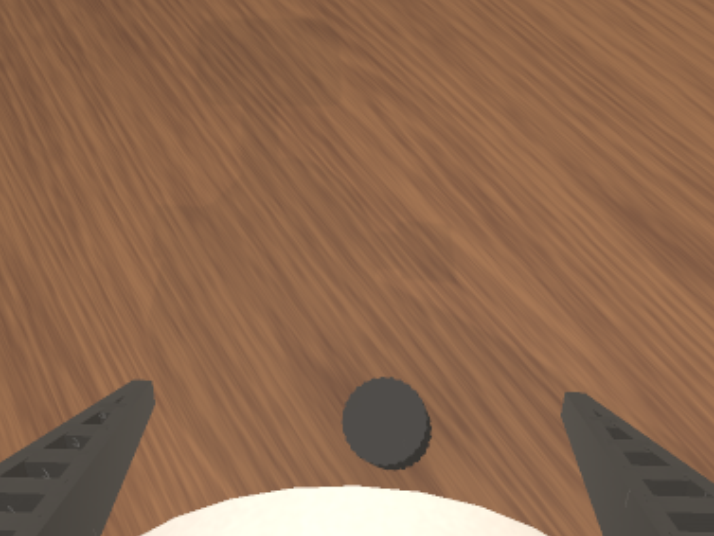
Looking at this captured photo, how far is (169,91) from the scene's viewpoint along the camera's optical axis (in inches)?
12.19

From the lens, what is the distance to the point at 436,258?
250mm

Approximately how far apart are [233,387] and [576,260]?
147 millimetres

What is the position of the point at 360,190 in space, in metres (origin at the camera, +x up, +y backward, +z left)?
(0.035, -0.268, -0.002)

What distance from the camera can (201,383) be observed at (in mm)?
248

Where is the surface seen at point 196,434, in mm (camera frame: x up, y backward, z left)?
(-66, -240, 64)

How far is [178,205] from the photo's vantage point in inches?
11.11

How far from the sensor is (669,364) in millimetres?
220

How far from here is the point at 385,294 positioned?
9.77 inches

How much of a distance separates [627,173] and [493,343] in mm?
93

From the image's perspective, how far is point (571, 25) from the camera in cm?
28.2

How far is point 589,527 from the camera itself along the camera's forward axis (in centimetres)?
20.5

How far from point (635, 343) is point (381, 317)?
0.317ft
